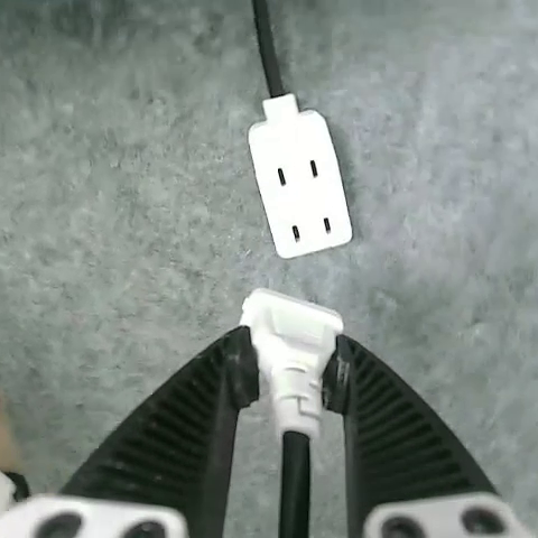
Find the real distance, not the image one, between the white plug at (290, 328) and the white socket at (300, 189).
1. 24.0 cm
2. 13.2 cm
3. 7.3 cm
3. 7.3 cm
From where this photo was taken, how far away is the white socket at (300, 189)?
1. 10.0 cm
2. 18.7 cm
2. 18.7 cm
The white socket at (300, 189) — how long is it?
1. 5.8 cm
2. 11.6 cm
1. 5.8 cm
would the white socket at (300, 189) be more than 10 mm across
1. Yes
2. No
1. Yes
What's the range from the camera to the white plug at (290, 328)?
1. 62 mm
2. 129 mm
2. 129 mm
